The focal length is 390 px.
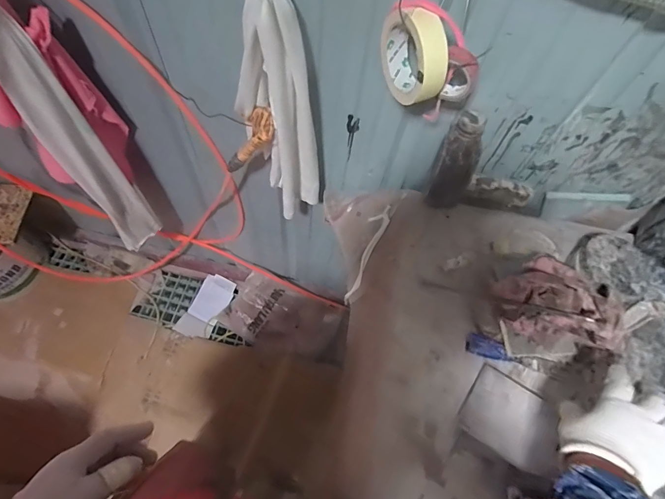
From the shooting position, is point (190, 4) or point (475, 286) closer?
point (190, 4)

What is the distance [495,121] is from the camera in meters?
0.608

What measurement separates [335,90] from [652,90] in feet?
1.385

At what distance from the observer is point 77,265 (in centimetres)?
138.5

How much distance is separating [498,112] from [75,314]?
1389mm

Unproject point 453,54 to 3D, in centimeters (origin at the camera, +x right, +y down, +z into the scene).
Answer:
(13.4, -21.6, 44.1)

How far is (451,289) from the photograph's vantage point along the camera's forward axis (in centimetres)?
64.2

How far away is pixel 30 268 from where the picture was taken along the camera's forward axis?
49.08 inches

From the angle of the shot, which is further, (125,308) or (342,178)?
(125,308)

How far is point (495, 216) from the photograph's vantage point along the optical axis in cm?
71.7

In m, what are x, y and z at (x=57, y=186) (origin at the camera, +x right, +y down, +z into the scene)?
(-0.865, -0.198, 1.185)

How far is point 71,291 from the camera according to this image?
51.39 inches

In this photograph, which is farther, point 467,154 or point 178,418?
point 178,418

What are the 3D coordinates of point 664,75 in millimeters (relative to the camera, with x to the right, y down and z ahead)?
(410, -215, 503)

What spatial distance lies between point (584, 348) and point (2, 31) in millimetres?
958

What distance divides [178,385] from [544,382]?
1052 mm

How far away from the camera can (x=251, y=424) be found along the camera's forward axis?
1.210 meters

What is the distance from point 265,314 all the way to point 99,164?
28.49 inches

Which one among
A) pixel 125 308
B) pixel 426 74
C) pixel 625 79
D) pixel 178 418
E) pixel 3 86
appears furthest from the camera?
pixel 125 308

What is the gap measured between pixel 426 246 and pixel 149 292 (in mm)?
1062

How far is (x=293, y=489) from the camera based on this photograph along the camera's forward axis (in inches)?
44.34

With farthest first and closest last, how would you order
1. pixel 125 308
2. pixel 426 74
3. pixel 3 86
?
pixel 125 308 → pixel 3 86 → pixel 426 74

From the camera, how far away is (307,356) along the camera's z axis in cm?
129.3
